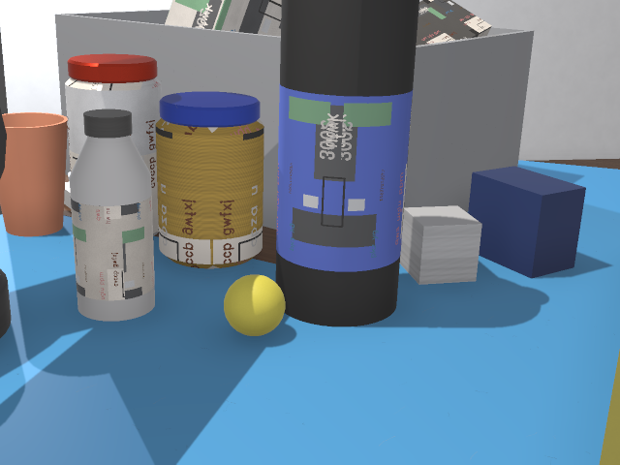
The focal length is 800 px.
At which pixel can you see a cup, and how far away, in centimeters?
(34, 173), 66.3 centimeters

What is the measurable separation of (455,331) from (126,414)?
0.23 meters

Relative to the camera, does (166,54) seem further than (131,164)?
Yes

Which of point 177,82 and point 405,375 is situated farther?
point 177,82

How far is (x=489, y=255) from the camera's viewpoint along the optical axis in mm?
666

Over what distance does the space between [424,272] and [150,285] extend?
0.678 ft

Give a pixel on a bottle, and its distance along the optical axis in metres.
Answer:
[111, 221], 0.511 metres

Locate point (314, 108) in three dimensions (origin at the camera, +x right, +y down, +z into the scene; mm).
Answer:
(3, -76, 494)

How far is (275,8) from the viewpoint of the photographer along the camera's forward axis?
2.847 ft

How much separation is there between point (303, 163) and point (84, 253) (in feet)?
0.51

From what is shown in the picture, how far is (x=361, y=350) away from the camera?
1.658ft

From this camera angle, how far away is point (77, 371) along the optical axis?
46.9 centimetres

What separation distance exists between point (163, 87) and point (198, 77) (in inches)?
1.84

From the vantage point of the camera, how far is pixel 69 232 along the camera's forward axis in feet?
2.29

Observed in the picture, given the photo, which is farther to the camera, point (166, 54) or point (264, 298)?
point (166, 54)

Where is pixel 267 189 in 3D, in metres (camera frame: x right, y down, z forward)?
(-0.038, -0.039, 0.717)

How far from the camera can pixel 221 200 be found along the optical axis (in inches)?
23.82

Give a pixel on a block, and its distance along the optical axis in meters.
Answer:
(440, 244), 0.604 meters

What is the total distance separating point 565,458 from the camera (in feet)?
1.31

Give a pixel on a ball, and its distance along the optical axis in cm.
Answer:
(254,305), 49.7 cm

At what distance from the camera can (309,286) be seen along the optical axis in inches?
20.94
